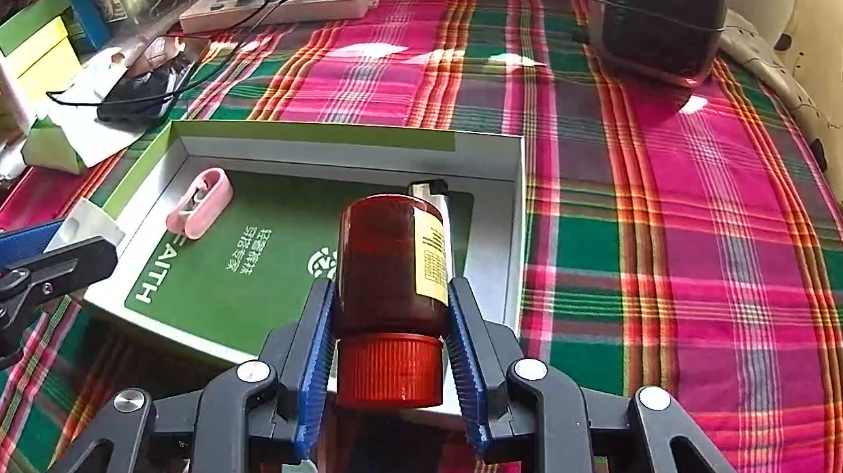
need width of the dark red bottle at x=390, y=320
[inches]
1.1 in
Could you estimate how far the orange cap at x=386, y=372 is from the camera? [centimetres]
9.3 cm
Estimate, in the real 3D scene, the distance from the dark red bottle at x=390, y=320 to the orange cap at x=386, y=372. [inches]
0.5 in
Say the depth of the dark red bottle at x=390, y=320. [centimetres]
9.9 cm
